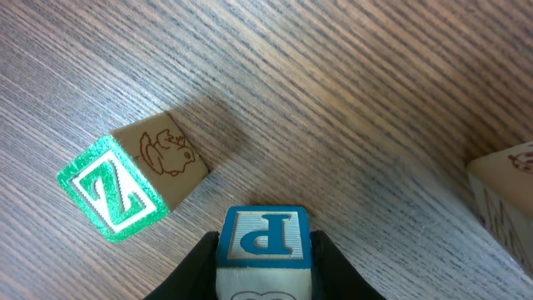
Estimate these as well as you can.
(1) If you scanned the image starting at its left edge, which would you reach last, the pale whitish block at (267, 274) or the green-faced cube at (134, 175)? Answer in JSON.
Solution: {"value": "the pale whitish block"}
(2) Scanning the photo from top to bottom, do you reach the green-faced cube at (134, 175) after the pale whitish block at (267, 274)? Answer in JSON.
Solution: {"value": "no"}
(3) In an unmirrored copy of the camera image, which side of the pale whitish block at (267, 274) would the green-faced cube at (134, 175) appear on: left or right? Answer in JSON.
Solution: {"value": "left"}
